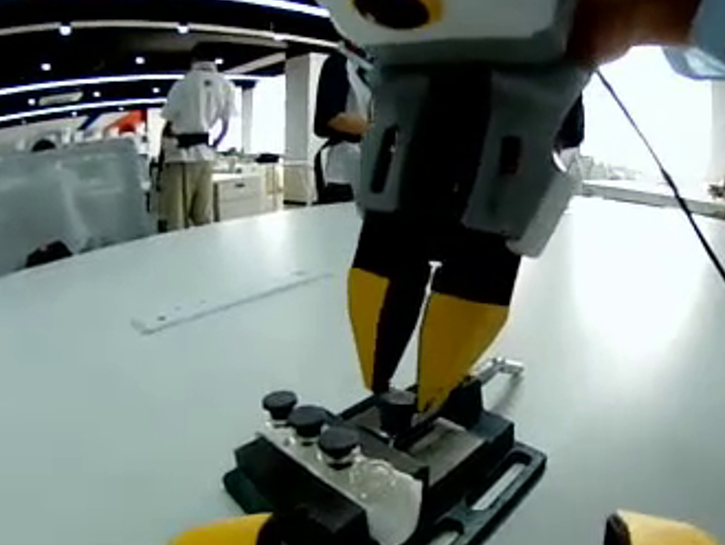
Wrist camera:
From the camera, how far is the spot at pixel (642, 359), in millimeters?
It's 378 mm away.

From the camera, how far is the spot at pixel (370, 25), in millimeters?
It's 131 mm away.

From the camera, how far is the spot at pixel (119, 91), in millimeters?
It's 6074 mm away.

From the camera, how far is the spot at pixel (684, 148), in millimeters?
It's 3908 mm away.

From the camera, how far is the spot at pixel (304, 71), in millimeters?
It's 6122 mm away.

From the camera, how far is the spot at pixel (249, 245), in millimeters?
It's 907 mm away.

